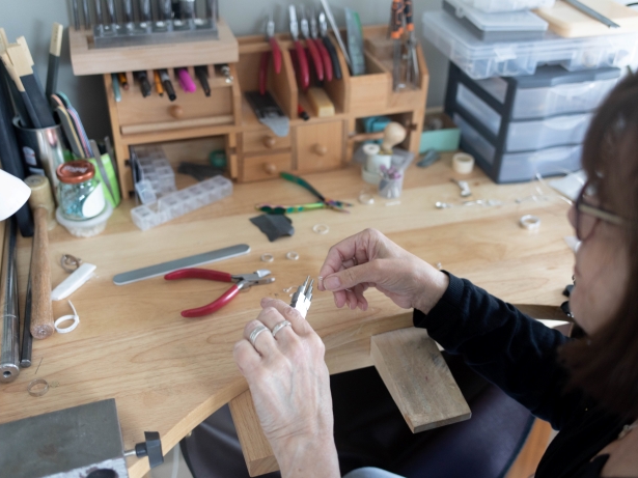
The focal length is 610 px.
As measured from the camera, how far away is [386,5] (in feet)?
4.52

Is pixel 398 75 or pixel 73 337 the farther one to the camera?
pixel 398 75

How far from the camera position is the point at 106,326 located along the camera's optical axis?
920 mm

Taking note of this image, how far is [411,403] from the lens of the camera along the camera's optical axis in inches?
33.1

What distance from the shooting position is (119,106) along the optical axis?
114cm

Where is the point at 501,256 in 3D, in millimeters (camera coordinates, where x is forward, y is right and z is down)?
(1106, 328, 32)

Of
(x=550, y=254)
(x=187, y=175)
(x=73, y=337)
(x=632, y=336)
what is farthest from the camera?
(x=187, y=175)

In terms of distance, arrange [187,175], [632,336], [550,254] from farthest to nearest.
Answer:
[187,175] → [550,254] → [632,336]

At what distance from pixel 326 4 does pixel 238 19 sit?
0.19 m

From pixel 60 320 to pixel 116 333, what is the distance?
9 centimetres

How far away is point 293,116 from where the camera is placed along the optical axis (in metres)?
1.25

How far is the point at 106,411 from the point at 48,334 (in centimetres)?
20

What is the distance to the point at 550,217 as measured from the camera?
1224mm

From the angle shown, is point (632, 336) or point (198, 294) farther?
point (198, 294)

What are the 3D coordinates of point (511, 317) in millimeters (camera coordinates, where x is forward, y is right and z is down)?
(885, 277, 113)

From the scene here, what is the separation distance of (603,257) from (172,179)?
880mm

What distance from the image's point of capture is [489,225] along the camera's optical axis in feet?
3.91

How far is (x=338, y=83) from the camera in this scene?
1.28 meters

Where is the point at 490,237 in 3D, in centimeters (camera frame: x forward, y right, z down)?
(116, 32, 0)

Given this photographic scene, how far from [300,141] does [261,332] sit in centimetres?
63

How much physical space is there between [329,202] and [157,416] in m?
0.58

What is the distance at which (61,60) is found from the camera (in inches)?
48.3

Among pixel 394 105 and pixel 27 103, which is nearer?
pixel 27 103
